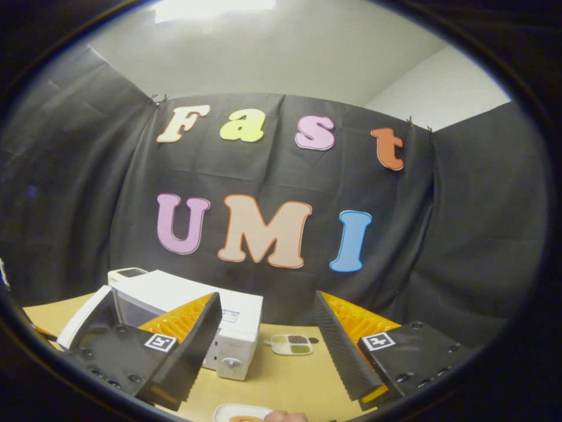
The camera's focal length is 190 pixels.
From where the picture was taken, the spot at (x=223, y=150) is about 31.5 inches away.
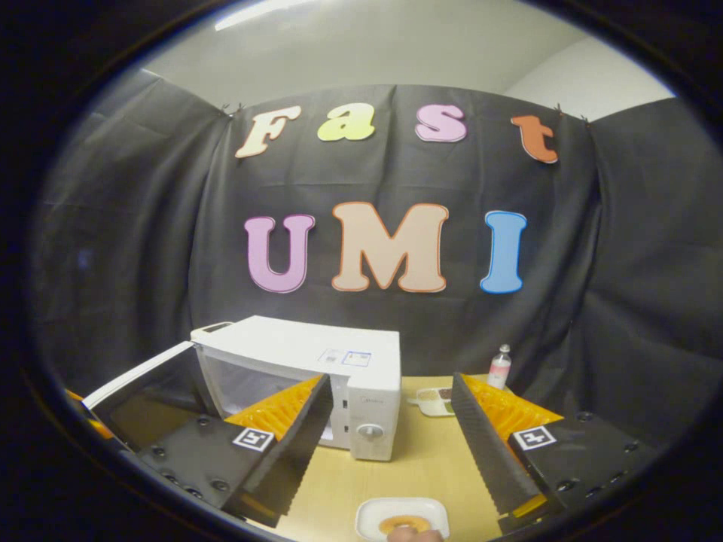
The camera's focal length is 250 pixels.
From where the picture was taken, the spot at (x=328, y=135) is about 30.1 inches away.
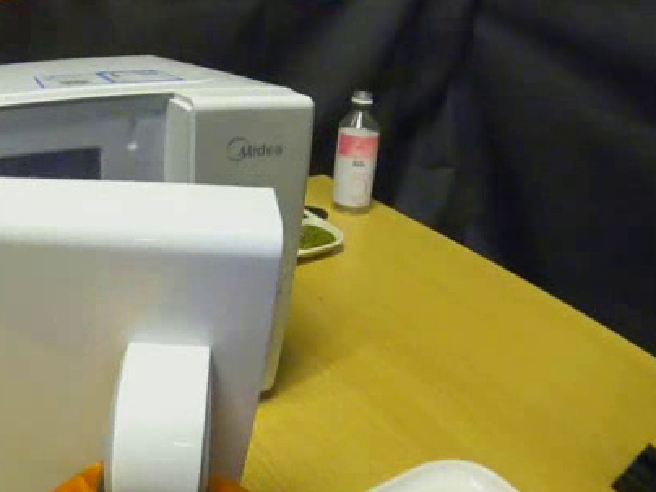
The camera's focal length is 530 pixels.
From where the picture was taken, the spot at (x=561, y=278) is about 40.4 inches away.
